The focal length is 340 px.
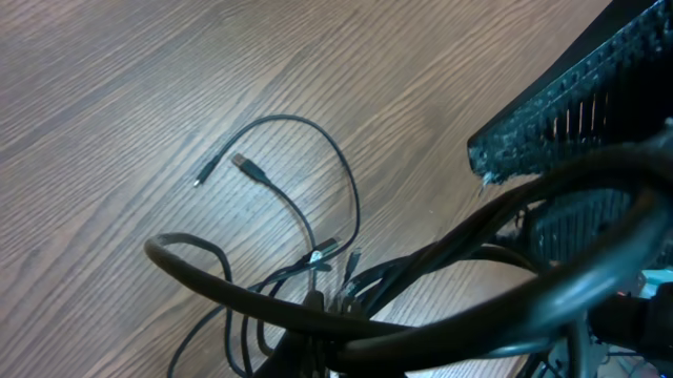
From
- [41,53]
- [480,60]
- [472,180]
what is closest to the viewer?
[41,53]

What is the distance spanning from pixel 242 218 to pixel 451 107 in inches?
12.35

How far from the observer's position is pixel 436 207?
0.44 metres

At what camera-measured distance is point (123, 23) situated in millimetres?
370

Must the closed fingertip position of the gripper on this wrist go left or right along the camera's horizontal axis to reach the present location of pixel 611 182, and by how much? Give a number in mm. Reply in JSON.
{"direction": "right", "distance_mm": 60}

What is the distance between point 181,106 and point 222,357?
269 mm

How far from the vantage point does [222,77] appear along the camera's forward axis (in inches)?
15.37

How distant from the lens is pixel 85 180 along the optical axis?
337 mm

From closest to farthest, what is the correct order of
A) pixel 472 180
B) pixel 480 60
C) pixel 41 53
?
pixel 41 53 < pixel 472 180 < pixel 480 60

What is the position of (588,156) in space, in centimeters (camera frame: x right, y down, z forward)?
(5.9, -0.8, 8.0)

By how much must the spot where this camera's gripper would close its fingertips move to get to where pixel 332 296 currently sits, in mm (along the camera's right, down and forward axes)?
(-5, 88, 291)

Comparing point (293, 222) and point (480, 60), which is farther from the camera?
point (480, 60)

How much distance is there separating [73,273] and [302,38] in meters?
0.35

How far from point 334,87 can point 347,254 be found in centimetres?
20.5

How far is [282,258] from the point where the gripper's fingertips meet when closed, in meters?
0.29

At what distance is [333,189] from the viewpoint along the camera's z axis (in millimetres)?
406

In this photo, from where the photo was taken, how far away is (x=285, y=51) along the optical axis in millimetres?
416

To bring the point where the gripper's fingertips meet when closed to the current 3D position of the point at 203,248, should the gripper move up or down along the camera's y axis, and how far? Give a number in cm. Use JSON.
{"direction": "down", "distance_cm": 2.8}

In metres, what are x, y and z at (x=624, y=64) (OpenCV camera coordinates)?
(0.087, -0.038, 0.103)

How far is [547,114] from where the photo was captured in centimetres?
11.0

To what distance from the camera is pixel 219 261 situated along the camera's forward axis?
359mm

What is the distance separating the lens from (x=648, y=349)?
0.35 metres

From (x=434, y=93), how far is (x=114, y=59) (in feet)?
1.26

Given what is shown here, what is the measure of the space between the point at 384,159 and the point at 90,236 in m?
0.33

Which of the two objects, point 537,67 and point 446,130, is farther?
point 537,67

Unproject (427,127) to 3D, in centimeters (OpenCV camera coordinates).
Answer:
(11.9, -8.2, 45.4)

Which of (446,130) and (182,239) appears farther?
(446,130)
